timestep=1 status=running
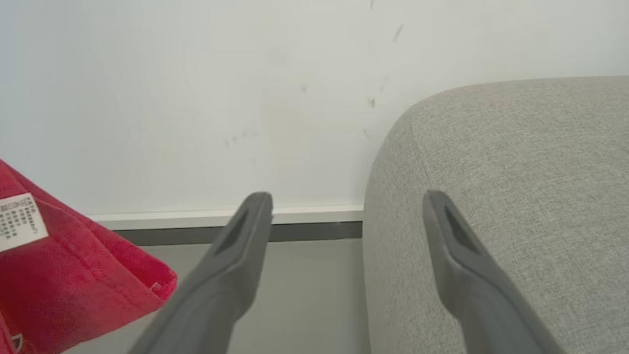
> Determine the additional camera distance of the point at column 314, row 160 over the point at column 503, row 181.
34.1 cm
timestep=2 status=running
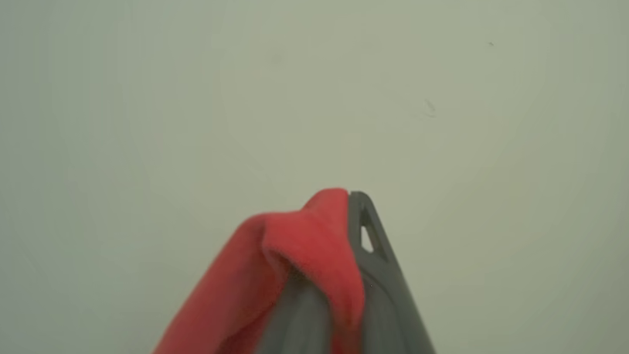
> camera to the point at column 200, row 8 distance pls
42.0 cm
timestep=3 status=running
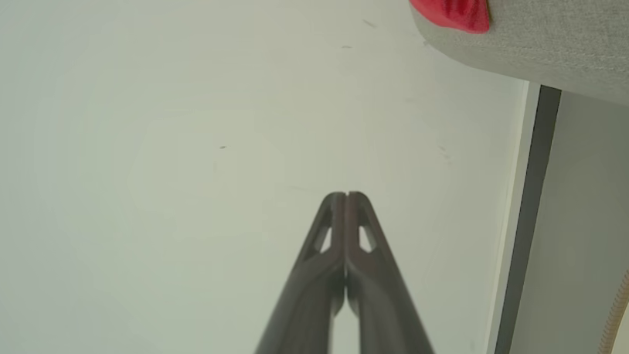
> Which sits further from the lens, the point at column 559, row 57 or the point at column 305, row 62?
The point at column 305, row 62
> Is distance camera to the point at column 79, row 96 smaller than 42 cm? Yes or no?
No
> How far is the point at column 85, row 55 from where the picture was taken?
58.8 cm
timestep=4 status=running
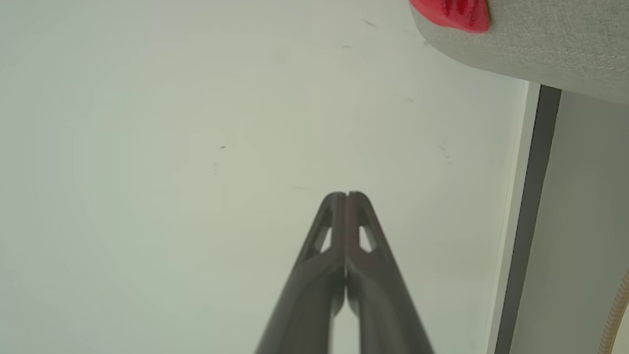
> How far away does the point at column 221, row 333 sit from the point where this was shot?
80.2 cm
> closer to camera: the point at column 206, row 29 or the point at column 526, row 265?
The point at column 206, row 29
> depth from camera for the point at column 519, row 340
77.5 cm
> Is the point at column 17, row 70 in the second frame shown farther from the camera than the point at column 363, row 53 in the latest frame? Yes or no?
No
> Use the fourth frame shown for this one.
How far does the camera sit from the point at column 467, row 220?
70.8 cm
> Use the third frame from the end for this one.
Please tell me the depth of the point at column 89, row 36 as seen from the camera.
41.5 cm
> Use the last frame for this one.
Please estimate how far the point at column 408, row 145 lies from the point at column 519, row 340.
53.6 cm
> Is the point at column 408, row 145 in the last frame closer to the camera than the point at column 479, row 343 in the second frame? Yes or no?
No
